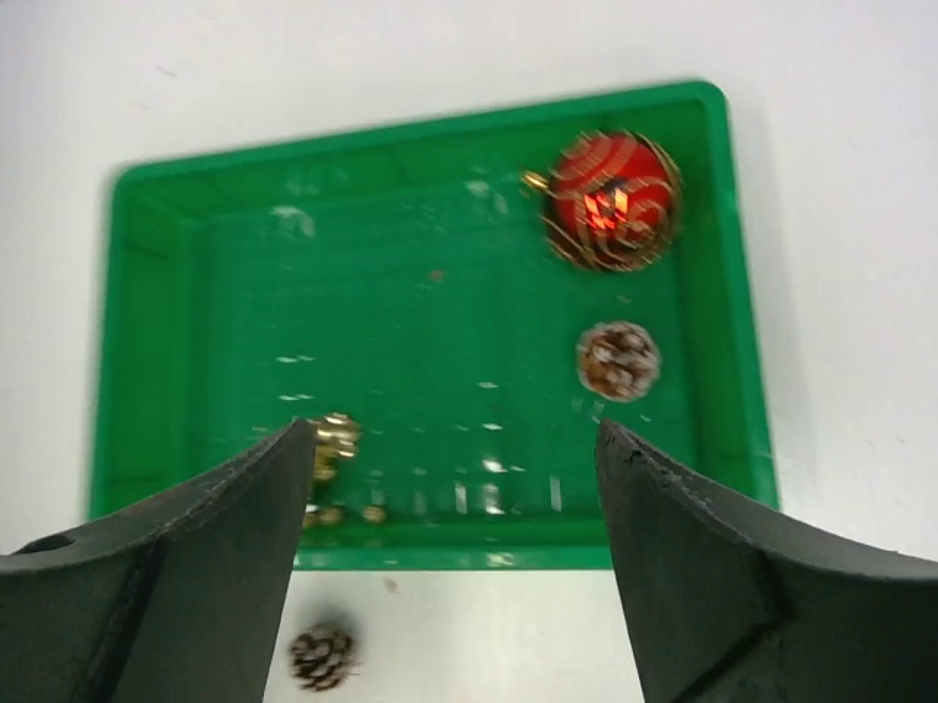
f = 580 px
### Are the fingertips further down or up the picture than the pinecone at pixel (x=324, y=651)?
up

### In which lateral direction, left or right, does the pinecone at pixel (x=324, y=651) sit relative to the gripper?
left

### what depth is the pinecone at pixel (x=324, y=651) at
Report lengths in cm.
32.5 centimeters

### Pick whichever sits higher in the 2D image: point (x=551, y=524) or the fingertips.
the fingertips

